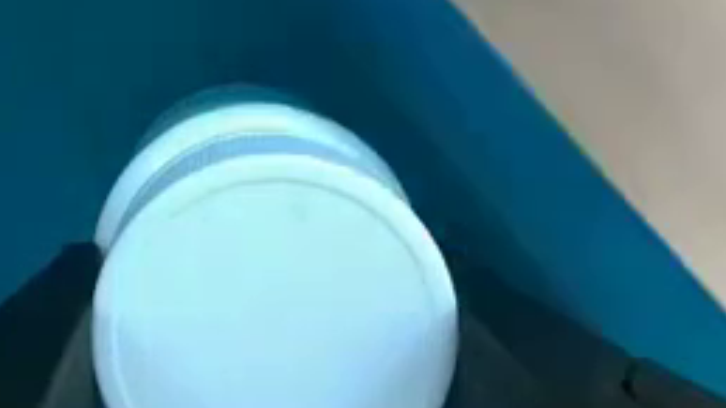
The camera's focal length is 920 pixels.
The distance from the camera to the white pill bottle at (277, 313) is 9 centimetres.
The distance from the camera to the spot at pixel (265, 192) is 9 centimetres.
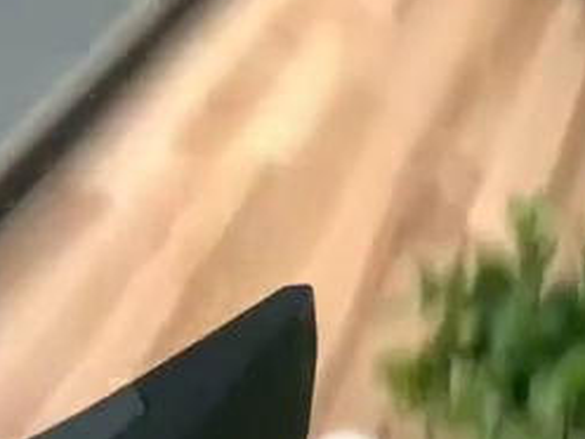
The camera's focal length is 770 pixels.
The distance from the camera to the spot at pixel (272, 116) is 59 centimetres.
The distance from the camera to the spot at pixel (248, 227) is 53 centimetres.
